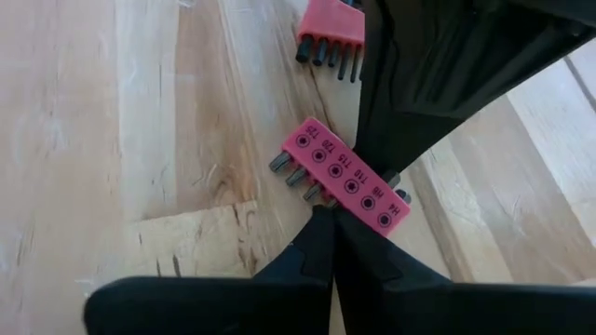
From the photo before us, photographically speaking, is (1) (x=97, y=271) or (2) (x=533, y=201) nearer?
(1) (x=97, y=271)

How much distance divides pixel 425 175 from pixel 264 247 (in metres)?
0.066

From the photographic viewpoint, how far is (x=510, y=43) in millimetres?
65

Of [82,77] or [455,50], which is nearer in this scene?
[455,50]

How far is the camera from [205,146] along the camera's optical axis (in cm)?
10.3

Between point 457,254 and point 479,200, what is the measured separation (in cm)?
2.5

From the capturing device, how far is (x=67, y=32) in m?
0.108

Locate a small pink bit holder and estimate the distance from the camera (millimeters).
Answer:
(340, 181), 96 millimeters

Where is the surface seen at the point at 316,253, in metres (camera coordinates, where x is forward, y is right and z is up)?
(0.070, 0.004, -0.019)

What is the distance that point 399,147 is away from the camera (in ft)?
0.304

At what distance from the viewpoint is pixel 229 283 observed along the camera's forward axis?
3.5 centimetres

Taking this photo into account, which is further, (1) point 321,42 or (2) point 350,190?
(1) point 321,42

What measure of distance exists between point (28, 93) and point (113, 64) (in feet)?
0.089

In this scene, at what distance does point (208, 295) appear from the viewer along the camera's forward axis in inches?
1.38

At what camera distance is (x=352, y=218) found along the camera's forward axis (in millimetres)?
93

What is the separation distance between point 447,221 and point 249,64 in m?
0.095

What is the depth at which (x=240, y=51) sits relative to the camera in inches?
4.67

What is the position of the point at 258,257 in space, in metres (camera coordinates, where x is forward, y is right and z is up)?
(0.093, -0.013, -0.027)
